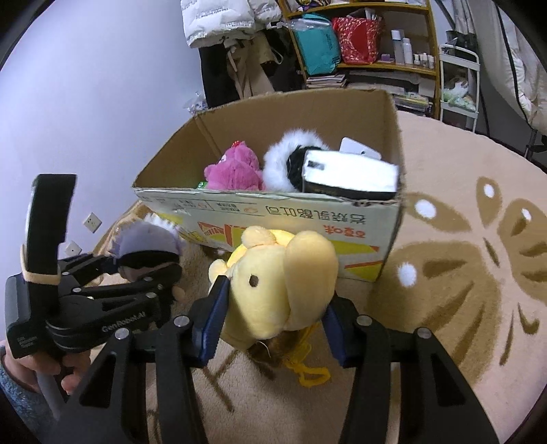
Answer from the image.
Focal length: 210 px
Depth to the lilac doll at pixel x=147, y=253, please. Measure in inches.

About 6.6 in.

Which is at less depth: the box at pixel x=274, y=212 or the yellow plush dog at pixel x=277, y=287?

The yellow plush dog.

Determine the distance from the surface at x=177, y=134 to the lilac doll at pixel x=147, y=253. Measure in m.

About 0.155 m.

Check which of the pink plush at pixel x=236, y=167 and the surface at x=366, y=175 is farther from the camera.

The pink plush at pixel x=236, y=167.

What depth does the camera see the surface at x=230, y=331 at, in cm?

About 11.3 cm.

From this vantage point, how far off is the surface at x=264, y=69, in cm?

About 89.4 cm.

